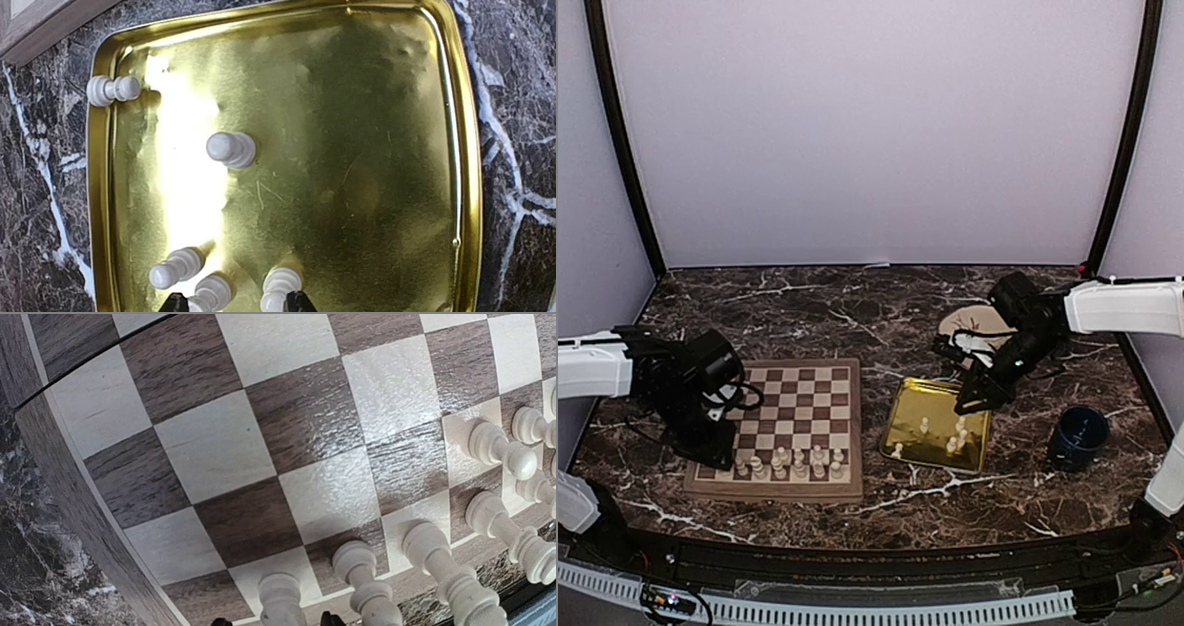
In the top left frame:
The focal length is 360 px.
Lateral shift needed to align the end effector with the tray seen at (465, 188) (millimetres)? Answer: right by 94mm
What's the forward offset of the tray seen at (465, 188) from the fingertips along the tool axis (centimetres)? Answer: around 4.0cm
